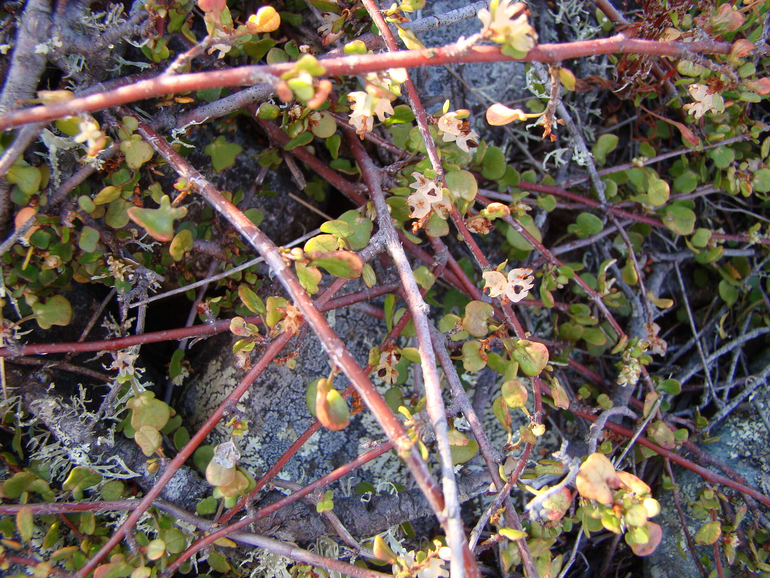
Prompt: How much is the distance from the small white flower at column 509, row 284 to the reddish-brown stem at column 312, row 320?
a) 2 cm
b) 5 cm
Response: b)

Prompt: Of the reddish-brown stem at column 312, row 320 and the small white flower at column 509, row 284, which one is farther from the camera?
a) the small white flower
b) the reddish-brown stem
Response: a)

